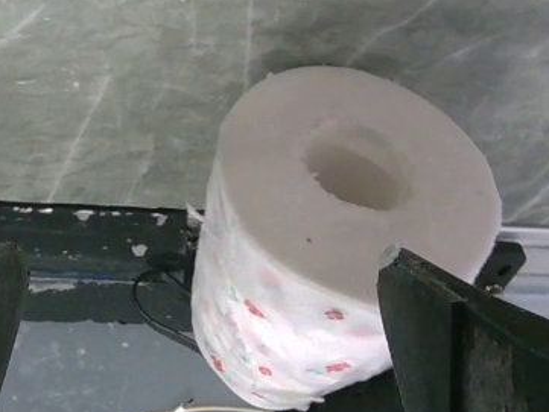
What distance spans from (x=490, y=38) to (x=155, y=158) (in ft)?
0.524

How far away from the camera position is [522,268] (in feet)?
1.269

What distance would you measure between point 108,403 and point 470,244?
389 millimetres

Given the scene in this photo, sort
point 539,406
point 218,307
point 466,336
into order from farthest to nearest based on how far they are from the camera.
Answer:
1. point 218,307
2. point 466,336
3. point 539,406

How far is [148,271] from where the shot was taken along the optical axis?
35.4 centimetres

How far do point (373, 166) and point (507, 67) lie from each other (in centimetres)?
9.1

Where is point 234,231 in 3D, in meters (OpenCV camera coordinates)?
(-0.013, 0.008, 0.198)

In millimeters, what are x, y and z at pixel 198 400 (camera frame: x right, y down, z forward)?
(-64, 163, 504)

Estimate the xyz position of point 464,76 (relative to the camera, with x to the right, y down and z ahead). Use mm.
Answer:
(83, -57, 269)

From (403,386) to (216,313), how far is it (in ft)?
0.387

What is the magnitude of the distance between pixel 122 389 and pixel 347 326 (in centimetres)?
33.6

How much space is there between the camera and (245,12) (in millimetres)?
234

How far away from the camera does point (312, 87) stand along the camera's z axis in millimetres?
233

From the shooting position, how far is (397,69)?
26.2 cm

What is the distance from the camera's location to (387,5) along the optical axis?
238 mm

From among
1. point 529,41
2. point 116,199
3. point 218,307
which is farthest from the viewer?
point 116,199

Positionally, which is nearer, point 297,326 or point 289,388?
point 297,326

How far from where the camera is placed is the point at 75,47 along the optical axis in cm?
23.9

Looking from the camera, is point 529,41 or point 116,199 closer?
point 529,41

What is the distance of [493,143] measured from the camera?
0.994ft

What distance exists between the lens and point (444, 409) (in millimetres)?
113

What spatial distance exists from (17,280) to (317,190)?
104 millimetres

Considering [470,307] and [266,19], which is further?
[266,19]
